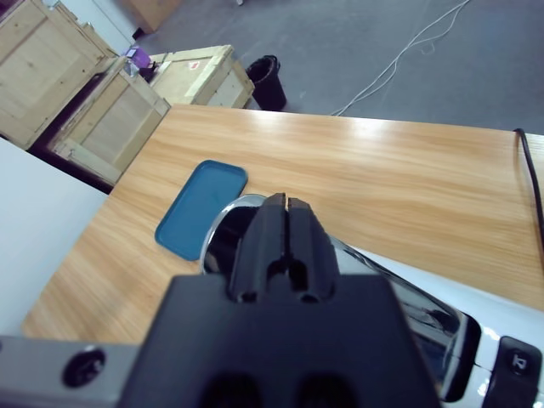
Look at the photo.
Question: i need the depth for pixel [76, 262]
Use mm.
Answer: 670

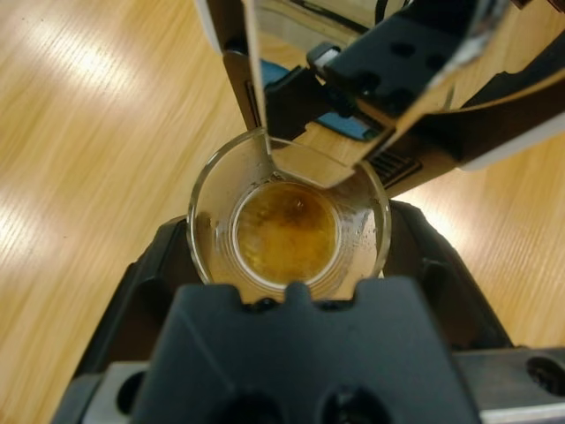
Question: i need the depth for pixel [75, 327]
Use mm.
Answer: 186

